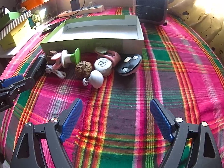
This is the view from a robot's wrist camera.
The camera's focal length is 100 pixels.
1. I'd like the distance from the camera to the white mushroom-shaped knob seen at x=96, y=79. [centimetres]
13.2 centimetres.
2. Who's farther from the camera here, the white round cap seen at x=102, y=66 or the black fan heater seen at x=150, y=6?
The black fan heater.
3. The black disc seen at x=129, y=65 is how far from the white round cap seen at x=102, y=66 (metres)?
0.040 metres.
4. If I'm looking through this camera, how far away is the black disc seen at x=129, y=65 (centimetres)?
14.9 centimetres.
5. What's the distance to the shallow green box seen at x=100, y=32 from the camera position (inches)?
10.1 inches.
